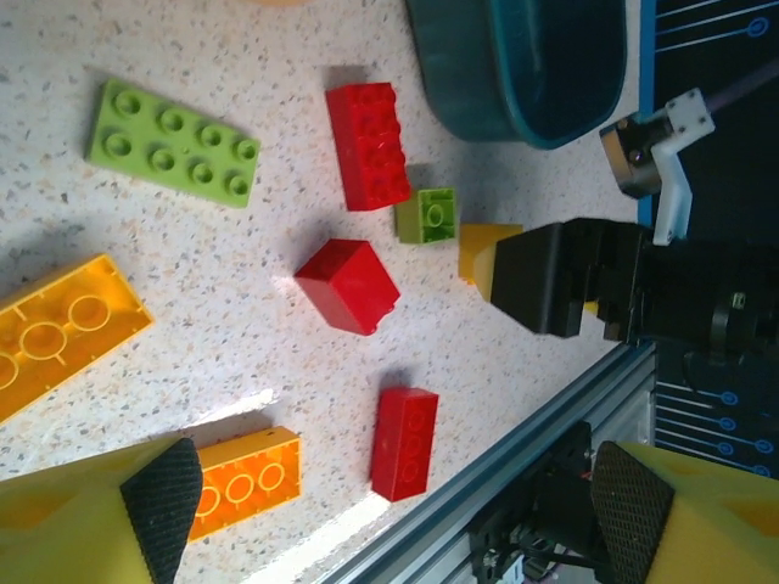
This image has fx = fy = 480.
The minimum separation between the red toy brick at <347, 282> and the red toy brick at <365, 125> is 0.019 m.
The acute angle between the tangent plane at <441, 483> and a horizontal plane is 0 deg.
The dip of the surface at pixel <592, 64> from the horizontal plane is 85 deg.
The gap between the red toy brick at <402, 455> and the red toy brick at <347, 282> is 0.058 m.
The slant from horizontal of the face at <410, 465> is 5 deg.
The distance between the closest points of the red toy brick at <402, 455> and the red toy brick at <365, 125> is 0.109 m.
